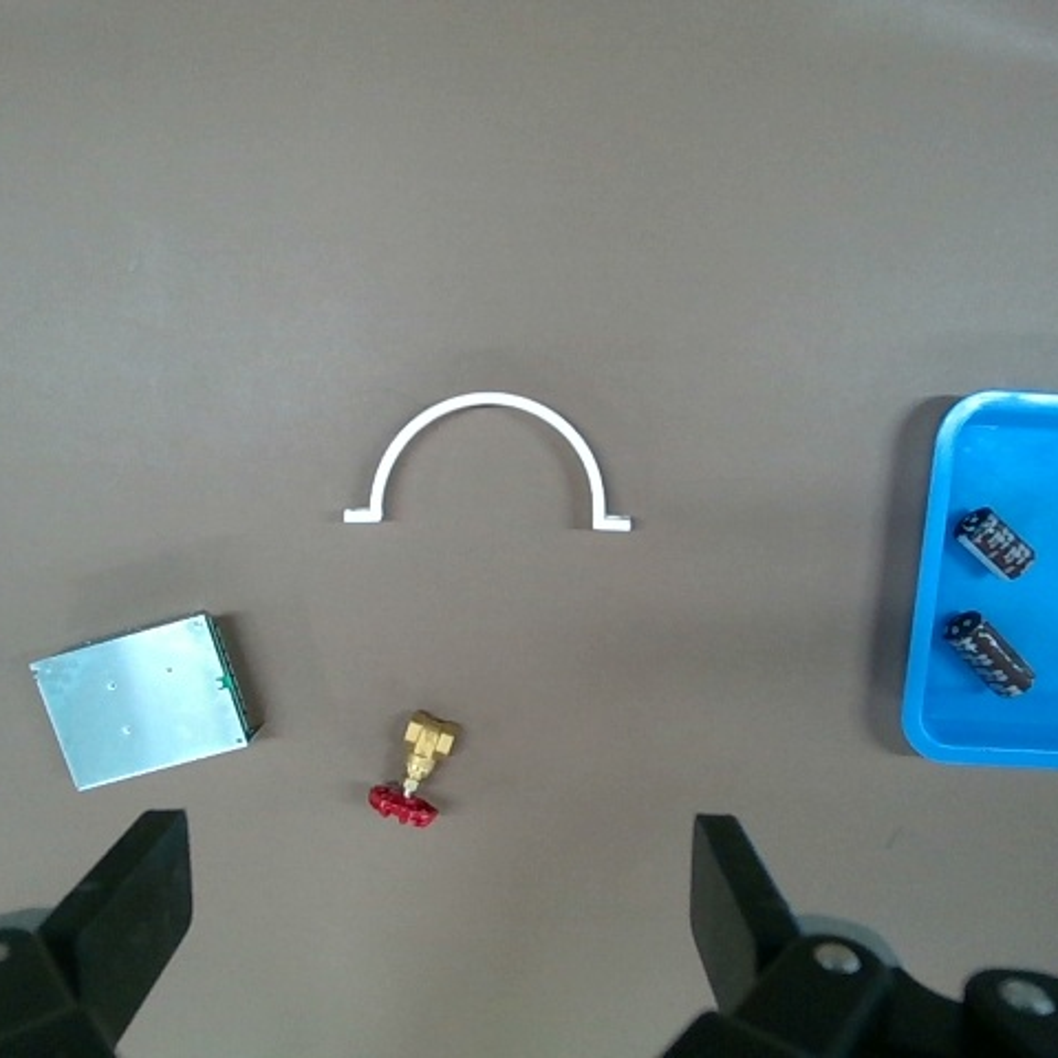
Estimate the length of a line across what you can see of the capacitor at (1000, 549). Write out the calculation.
Actual size ≈ 5.8 cm
Edge pixels: (964, 516), (1024, 571)
Size in the image = √((1024 − 964)² + (571 − 516)²) = 81 px
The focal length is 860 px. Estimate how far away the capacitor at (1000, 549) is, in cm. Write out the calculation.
Distance = focal length × actual size / size in the image = 860 × 5.8 / 81 = 61.6 cm
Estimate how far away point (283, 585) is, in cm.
62.0
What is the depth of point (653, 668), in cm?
62.8
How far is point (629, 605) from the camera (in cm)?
62.1
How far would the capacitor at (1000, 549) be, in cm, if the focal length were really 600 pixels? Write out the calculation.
Distance = focal length × actual size / size in the image = 600 × 5.8 / 81 = 43.0 cm
